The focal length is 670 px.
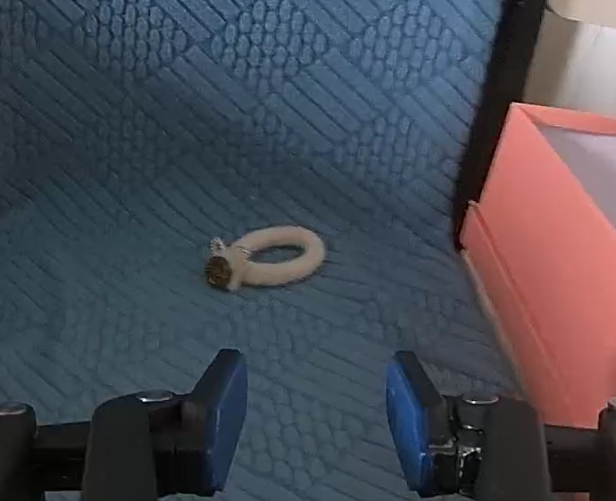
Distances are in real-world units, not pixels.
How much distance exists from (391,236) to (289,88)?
0.440ft

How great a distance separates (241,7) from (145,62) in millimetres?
74

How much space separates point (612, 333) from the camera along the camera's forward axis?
0.323 metres

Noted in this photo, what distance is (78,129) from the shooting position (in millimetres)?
438

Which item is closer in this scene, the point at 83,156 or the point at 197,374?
the point at 197,374

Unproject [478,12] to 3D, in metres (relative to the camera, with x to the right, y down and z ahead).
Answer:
(0.113, -0.157, 0.415)

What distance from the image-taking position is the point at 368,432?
353 millimetres

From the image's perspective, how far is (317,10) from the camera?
0.413 m

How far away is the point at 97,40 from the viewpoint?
407mm

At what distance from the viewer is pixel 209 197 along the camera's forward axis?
480 millimetres

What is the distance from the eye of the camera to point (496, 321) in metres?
0.443

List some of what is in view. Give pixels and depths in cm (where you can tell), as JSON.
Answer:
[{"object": "blue cushion", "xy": [230, 8], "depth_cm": 40.5}, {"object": "white hair tie", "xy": [270, 255]}]

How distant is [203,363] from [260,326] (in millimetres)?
47

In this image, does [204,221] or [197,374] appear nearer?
[197,374]

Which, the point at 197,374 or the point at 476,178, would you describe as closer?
the point at 197,374

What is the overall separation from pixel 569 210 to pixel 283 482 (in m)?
0.220

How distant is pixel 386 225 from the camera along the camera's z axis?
1.647 feet

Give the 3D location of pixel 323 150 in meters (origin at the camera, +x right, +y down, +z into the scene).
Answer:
(0.011, -0.071, 0.473)
